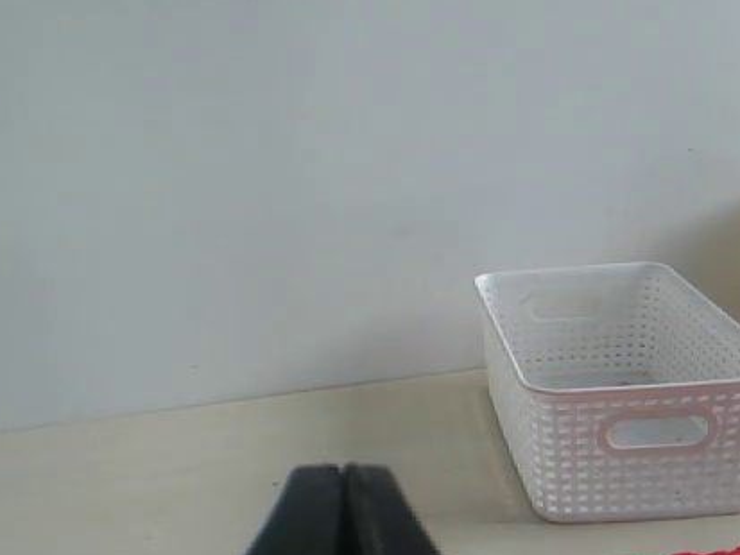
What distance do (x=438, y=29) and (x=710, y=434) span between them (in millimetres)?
328

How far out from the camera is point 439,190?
678mm

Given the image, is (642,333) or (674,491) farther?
(642,333)

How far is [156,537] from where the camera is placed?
0.526 meters

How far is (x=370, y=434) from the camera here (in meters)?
0.635

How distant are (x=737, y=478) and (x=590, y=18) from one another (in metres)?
0.335

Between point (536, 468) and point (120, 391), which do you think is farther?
point (120, 391)

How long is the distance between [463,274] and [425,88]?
15.1 centimetres

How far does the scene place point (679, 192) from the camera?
71.2 cm

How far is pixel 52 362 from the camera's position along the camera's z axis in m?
0.671

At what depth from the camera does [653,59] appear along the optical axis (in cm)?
67.0

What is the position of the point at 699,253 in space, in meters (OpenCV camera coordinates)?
(0.269, -0.020, 0.736)

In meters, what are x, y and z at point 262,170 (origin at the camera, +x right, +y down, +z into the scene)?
(-0.080, -0.079, 0.650)

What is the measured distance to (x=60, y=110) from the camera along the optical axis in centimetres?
61.3

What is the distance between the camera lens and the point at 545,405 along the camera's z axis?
48.5cm

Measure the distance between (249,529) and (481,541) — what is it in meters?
0.134

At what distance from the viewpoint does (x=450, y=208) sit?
685 millimetres

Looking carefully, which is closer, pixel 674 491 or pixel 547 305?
pixel 674 491

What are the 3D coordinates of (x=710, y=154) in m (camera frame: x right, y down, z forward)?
(0.265, -0.096, 0.705)

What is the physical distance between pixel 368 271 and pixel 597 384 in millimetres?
199

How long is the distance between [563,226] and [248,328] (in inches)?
10.32
